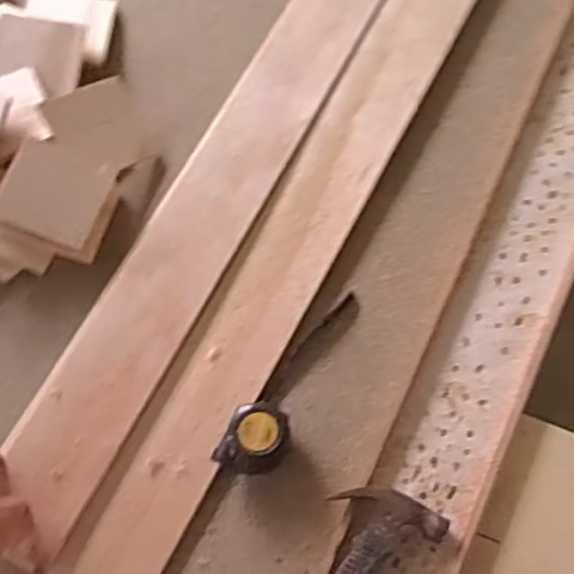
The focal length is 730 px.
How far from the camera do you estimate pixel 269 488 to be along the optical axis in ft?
2.19

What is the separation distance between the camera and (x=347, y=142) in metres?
0.78

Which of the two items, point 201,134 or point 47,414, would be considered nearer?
point 47,414

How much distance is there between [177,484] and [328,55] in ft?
1.55

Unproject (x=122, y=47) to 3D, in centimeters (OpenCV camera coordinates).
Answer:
(-17.8, -26.1, 87.5)

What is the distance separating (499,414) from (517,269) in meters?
0.15

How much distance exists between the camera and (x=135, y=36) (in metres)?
0.88

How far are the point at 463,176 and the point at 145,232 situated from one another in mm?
331

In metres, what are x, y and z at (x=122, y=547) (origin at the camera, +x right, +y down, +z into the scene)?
(-0.146, 0.237, 0.654)

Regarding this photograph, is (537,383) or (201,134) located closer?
(537,383)

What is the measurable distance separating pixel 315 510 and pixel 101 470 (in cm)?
20.0

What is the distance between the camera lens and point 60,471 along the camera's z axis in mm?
672

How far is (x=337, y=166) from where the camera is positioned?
774 mm

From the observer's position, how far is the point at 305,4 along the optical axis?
0.83 meters

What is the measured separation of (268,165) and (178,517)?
0.36 meters

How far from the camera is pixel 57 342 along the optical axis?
0.75 meters

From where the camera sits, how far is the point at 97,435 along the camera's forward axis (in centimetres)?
68.6

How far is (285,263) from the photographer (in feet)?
2.42

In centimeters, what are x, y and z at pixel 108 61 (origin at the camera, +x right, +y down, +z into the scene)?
(-19.1, -24.1, 86.1)

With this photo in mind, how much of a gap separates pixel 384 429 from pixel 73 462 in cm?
28.7
